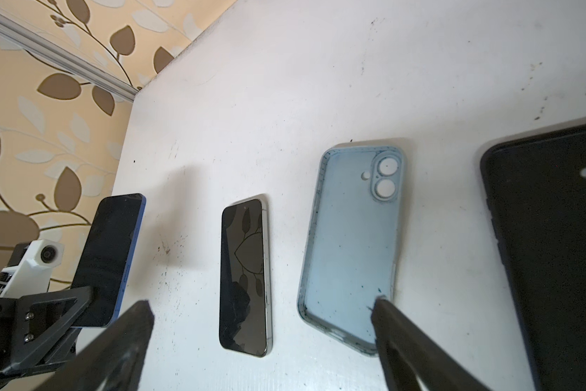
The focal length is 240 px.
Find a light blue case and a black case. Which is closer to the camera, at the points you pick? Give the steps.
Light blue case: pixel (352, 240), depth ≈ 20.4 cm
Black case: pixel (537, 188), depth ≈ 14.0 cm
Compare the depths: 14.0 < 20.4
Closer: black case
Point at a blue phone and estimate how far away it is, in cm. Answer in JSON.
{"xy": [103, 266], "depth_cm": 28.3}
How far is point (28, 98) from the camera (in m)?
0.604
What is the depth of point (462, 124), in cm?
17.5
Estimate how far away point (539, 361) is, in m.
0.124
